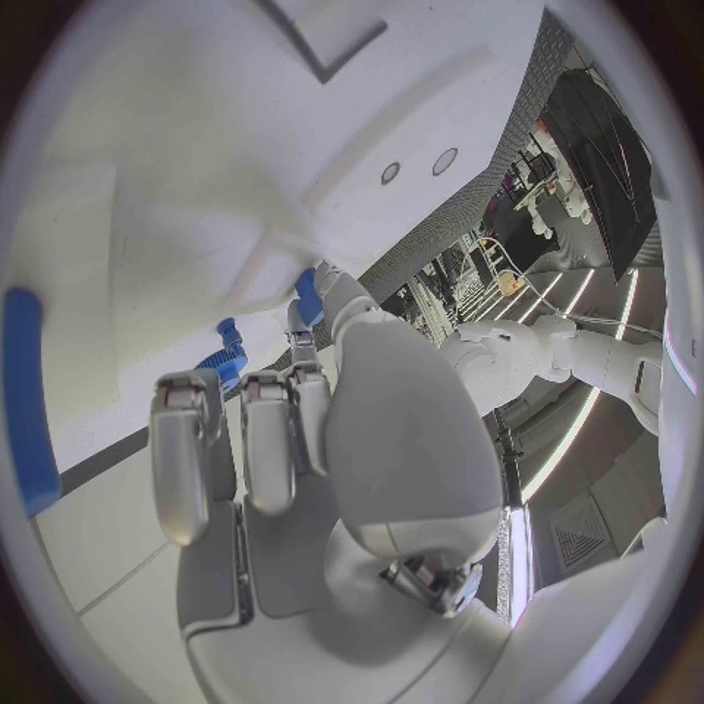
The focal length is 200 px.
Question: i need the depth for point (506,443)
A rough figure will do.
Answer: around 53 cm

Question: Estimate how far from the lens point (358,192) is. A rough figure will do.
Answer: around 10 cm

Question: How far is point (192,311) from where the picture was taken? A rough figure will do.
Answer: around 9 cm

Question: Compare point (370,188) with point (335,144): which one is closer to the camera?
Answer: point (335,144)

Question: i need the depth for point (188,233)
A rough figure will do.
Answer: around 5 cm

